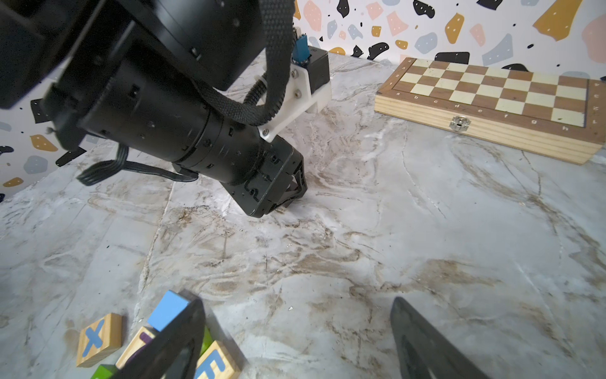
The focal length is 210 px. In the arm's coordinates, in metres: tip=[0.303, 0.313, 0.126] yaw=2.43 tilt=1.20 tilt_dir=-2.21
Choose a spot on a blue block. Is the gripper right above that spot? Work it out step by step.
Blue block: at (168, 309)
Where the gripper would land: (321, 348)
Error right in the image ~ -0.141 m
Error up in the image ~ 0.027 m
Image right, in the arm's axes = (cos(yaw), sin(yaw)) = (cos(2.43), sin(2.43)) = (-0.757, 0.653)
Image up, in the arm's axes = (-sin(yaw), cos(yaw)) = (-0.653, -0.757)
Move = error right * image right + error up * image up = -0.141 * (-0.757, 0.653) + 0.027 * (-0.653, -0.757) = (0.089, -0.113) m
New position = tip + move = (0.303, 0.313) + (0.089, -0.113) = (0.392, 0.200) m
Distance to move = sqrt(0.089**2 + (-0.113)**2) = 0.144 m
Lined up (within 0.02 m)? 0.144 >= 0.02, so no
